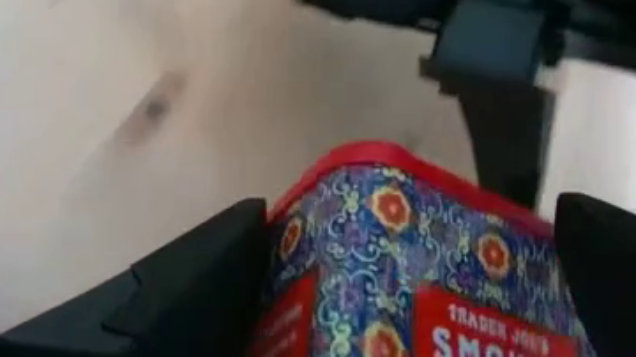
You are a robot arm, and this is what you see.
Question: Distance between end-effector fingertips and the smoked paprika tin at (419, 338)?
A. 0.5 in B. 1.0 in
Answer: B

